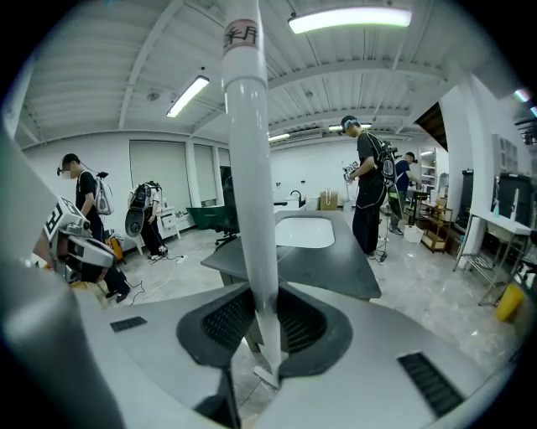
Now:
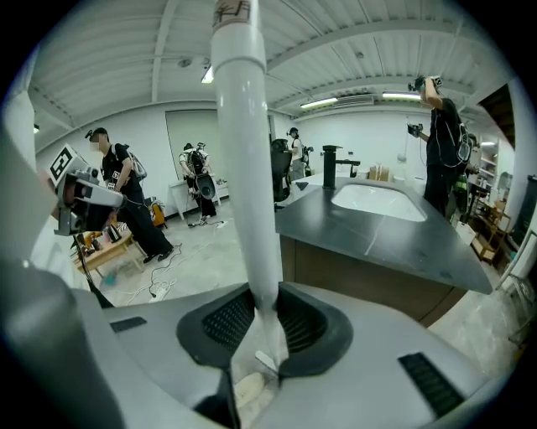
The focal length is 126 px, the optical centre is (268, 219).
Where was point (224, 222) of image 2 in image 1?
[184, 256]
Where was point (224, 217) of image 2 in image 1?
[184, 251]
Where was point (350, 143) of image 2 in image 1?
[302, 173]
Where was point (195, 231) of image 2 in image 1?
[155, 267]
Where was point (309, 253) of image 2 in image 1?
[239, 281]
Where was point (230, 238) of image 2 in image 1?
[191, 273]
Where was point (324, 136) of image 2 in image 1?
[279, 168]
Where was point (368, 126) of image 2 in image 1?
[317, 157]
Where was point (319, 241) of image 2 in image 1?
[235, 273]
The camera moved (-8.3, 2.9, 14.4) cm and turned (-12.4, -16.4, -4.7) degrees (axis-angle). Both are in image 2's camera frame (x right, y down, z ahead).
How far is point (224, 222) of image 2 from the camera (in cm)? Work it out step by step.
In image 1: (184, 256)
Lens distortion: too large to triangulate
Depth by eye ≈ 209.1 cm
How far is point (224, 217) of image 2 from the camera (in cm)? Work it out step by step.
In image 1: (184, 251)
Lens distortion: too large to triangulate
Depth by eye ≈ 228.3 cm
